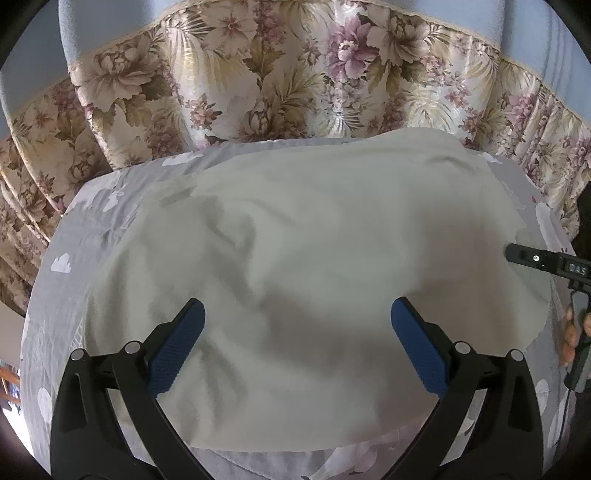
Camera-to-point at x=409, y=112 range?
0.405 meters
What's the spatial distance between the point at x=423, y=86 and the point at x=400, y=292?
0.451 meters
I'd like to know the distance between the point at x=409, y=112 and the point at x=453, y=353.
0.507 meters
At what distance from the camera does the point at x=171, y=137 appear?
0.407 meters
